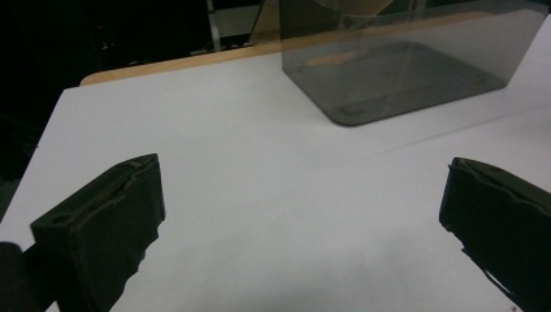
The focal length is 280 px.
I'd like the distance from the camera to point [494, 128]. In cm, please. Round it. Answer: Maybe 26 cm.
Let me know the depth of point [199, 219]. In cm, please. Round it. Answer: 20 cm or so.
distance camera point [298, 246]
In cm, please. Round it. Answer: Close to 18 cm.
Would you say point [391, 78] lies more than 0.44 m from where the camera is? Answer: no
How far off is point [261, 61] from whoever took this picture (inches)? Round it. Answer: About 16 in.
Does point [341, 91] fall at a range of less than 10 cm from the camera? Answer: no
